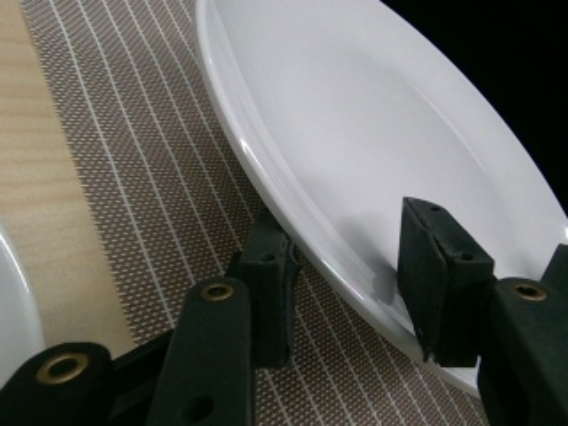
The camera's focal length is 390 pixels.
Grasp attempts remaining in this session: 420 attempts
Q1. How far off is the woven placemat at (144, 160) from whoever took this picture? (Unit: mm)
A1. Approximately 163mm.

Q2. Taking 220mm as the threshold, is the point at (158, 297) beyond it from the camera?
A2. no

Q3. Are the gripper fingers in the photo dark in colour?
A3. Yes, they are.

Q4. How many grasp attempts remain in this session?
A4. There are 420 grasp attempts remaining in this session.

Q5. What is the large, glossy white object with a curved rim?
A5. A white plate

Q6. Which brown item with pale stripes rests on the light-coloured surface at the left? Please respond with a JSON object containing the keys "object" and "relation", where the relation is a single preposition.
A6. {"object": "woven placemat", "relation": "on"}

